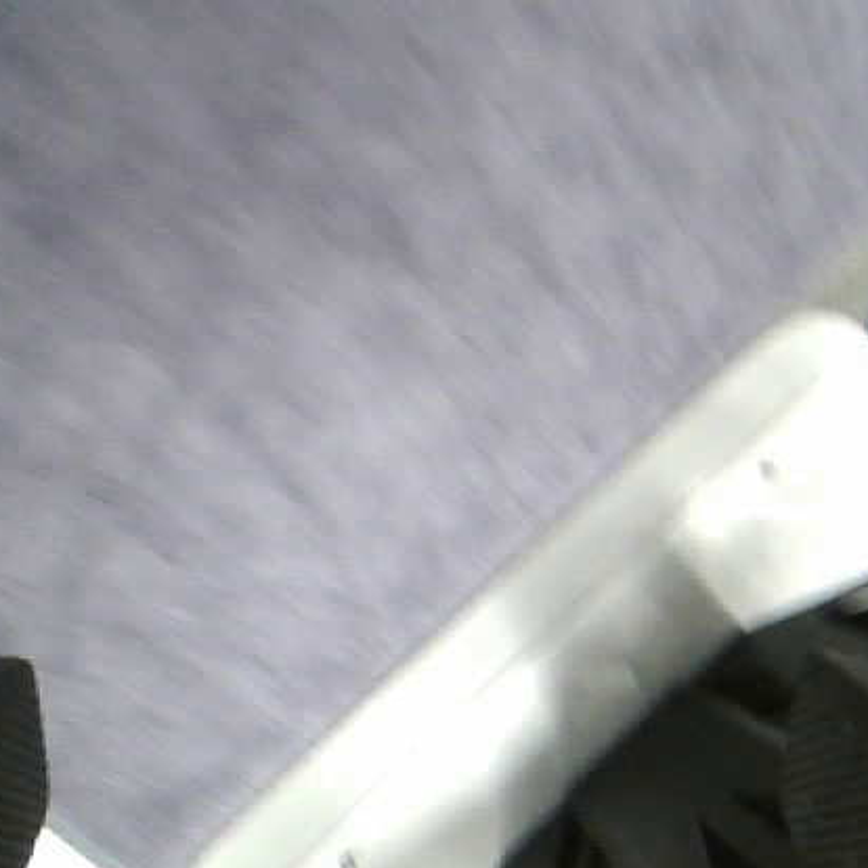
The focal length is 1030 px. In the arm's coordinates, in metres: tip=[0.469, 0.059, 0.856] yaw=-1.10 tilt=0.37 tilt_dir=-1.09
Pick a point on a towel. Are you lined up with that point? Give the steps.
Towel: at (277, 315)
Going straight down, the gripper lands at: (207, 412)
Error right in the picture ≈ 0.016 m
Error up in the picture ≈ 0.021 m
Picture right, in the arm's axes = (cos(yaw), sin(yaw)) = (cos(-1.10), sin(-1.10)) = (0.454, -0.891)
Picture up, in the arm's axes = (-sin(yaw), cos(yaw)) = (0.891, 0.454)
Move = error right × picture right + error up × picture up = 0.016 × (0.454, -0.891) + 0.021 × (0.891, 0.454) = (0.026, -0.005) m
Goal = tip + move = (0.469, 0.059) + (0.026, -0.005) = (0.495, 0.054) m
Length of the move = √(0.026² + (-0.005)²) = 0.026 m
Lined up (within 0.02 m)? 0.026 ≥ 0.02, so no
